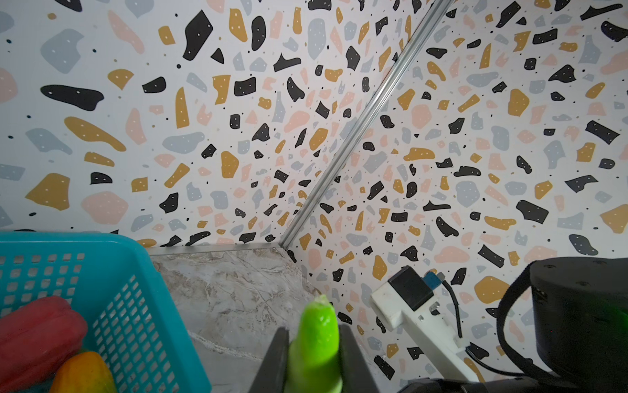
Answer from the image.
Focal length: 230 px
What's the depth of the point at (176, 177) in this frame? I'd estimate 41.3 cm.
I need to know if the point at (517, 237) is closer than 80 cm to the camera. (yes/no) yes
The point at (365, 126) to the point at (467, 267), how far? Around 44.0 cm.
